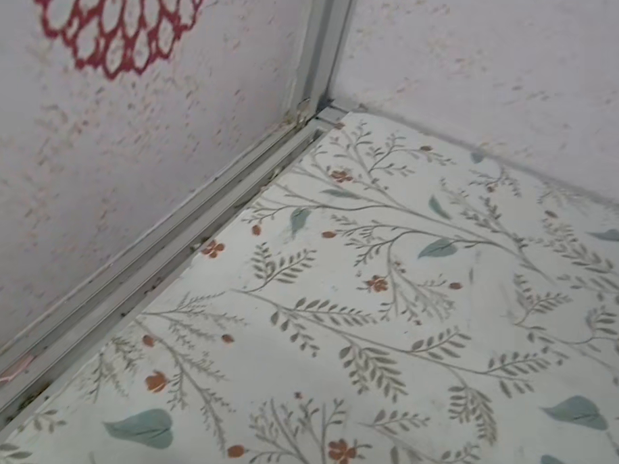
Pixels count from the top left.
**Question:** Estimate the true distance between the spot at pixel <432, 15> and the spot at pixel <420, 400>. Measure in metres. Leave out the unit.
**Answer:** 0.332

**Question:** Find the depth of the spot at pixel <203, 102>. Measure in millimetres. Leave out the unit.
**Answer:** 349

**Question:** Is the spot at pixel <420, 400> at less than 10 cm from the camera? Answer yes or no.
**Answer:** no

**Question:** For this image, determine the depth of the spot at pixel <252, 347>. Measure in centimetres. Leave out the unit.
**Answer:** 25.6

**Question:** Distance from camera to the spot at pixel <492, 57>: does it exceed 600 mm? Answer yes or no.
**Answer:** no

